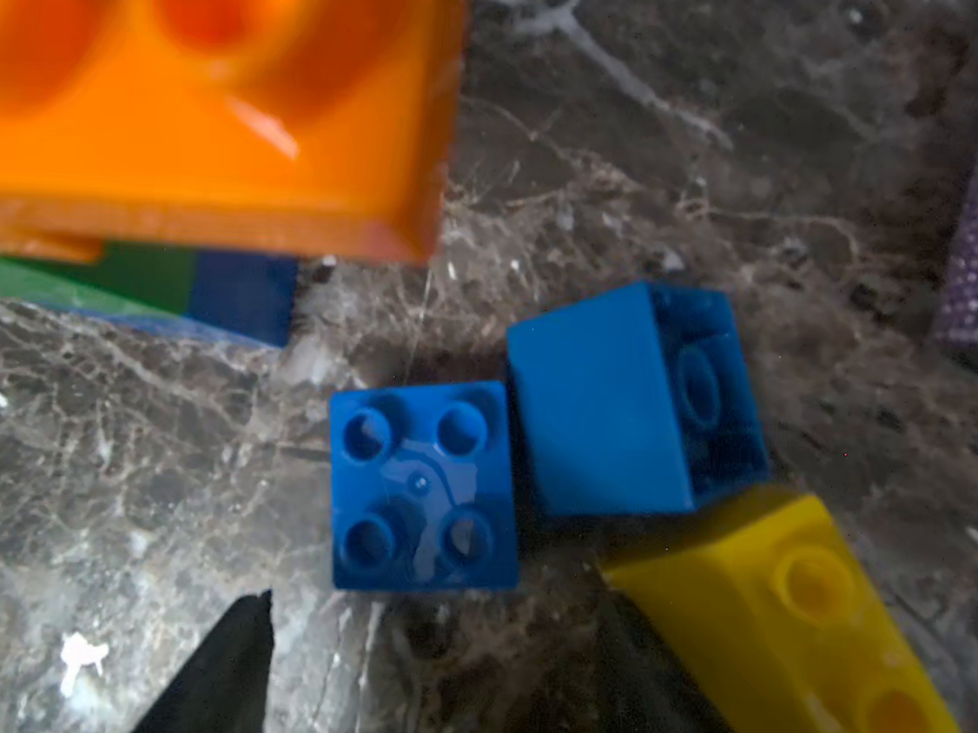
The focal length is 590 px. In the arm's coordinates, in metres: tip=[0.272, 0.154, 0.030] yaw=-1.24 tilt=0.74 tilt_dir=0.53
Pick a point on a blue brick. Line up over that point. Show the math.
Blue brick: pixel (420, 485)
Spot straight below the gripper: (446, 594)
Offset right in the image ≈ -0.001 m
Offset up in the image ≈ 0.019 m
Image right, in the arm's axes = (cos(yaw), sin(yaw)) = (cos(-1.24), sin(-1.24)) = (0.325, -0.946)
Image up, in the arm's axes = (-sin(yaw), cos(yaw)) = (0.946, 0.325)
Move = offset right × image right + offset up × image up = -0.001 × (0.325, -0.946) + 0.019 × (0.946, 0.325) = (0.018, 0.007) m
Target = tip + move = (0.272, 0.154) + (0.018, 0.007) = (0.290, 0.161) m
Distance to move = √(0.018² + 0.007²) = 0.019 m
Lined up before the move (within 0.02 m)? 0.019 < 0.02, so yes
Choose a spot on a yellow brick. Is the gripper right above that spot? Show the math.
Yellow brick: pixel (791, 630)
Spot straight below the gripper: (446, 594)
Offset right in the image ≈ 0.052 m
Offset up in the image ≈ 0.003 m
Image right, in the arm's axes = (cos(yaw), sin(yaw)) = (cos(-1.24), sin(-1.24)) = (0.325, -0.946)
Image up, in the arm's axes = (-sin(yaw), cos(yaw)) = (0.946, 0.325)
Move = offset right × image right + offset up × image up = 0.052 × (0.325, -0.946) + 0.003 × (0.946, 0.325) = (0.020, -0.048) m
Target = tip + move = (0.272, 0.154) + (0.020, -0.048) = (0.292, 0.106) m
Distance to move = √(0.020² + (-0.048)²) = 0.052 m
Lined up (within 0.02 m)? 0.052 ≥ 0.02, so no
